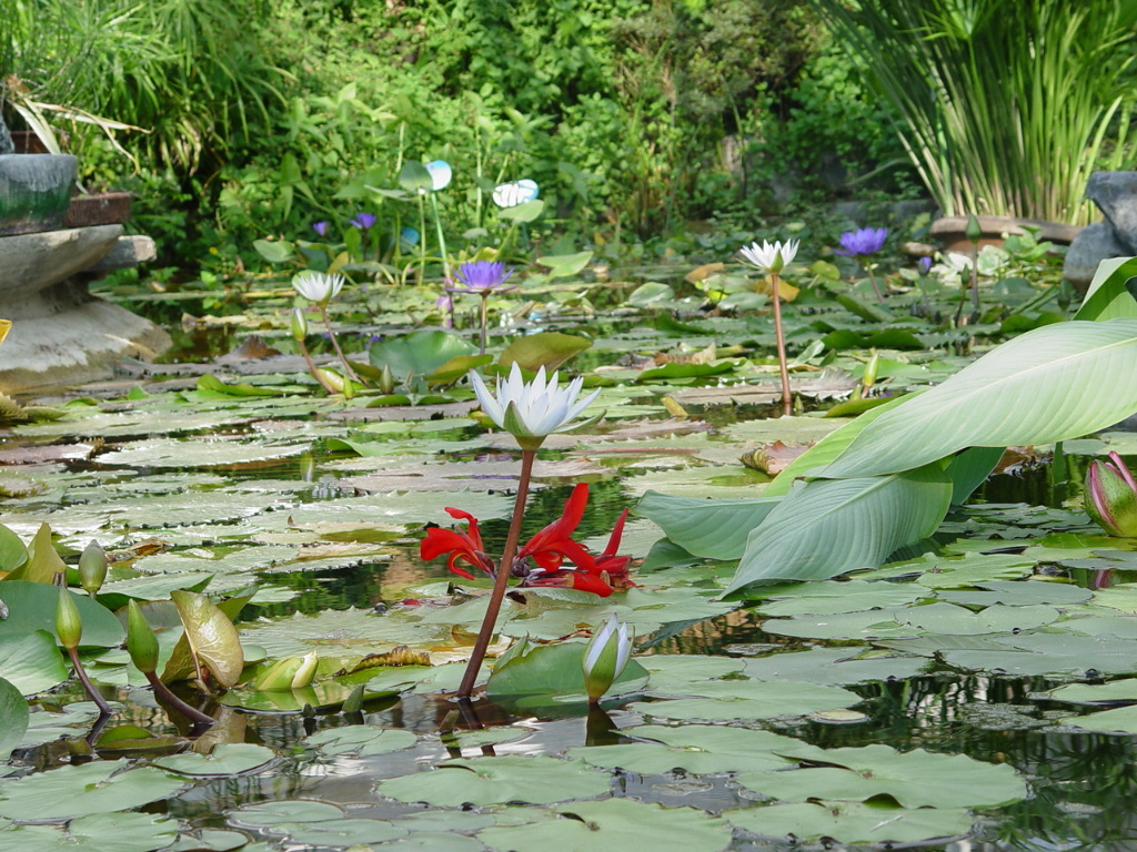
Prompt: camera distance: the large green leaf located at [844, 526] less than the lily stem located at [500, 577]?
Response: no

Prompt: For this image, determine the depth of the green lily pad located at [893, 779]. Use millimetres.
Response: 1370 millimetres

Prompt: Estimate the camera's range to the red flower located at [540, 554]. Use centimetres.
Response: 182.4 centimetres

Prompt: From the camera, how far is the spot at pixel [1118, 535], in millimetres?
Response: 1966 millimetres

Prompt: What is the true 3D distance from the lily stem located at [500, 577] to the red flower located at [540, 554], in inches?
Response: 10.6 inches

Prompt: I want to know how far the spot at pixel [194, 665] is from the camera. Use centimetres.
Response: 163.7 centimetres

